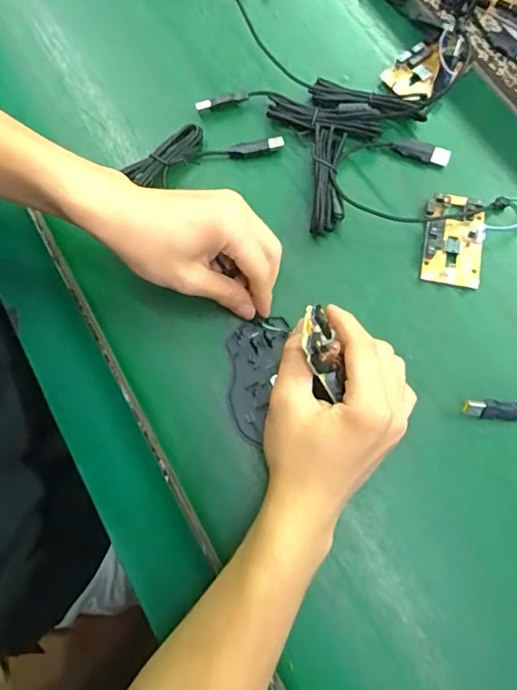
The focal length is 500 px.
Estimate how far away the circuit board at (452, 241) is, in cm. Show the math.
Edge pixels: (458, 195), (449, 286)
Actual size ≈ 7.2 cm
Size in pixels = √((458 − 449)² + (286 − 195)²) = 91 px
Distance from the camera = focal length × actual size ÷ size in pixels = 500 × 7.2 ÷ 91 = 39.6 cm
